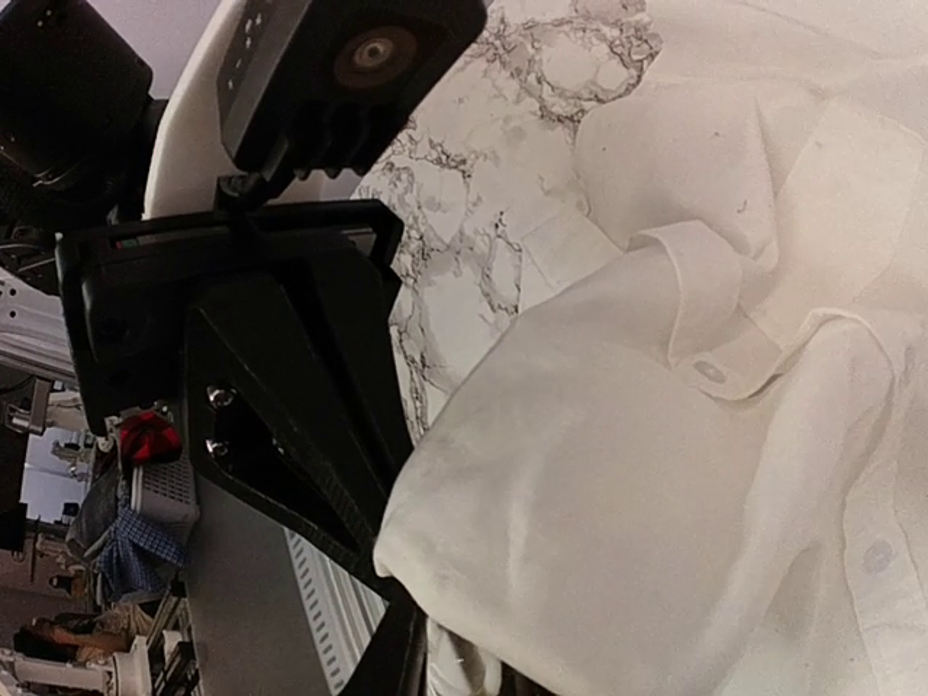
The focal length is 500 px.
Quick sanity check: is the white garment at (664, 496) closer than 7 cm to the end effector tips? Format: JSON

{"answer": true}

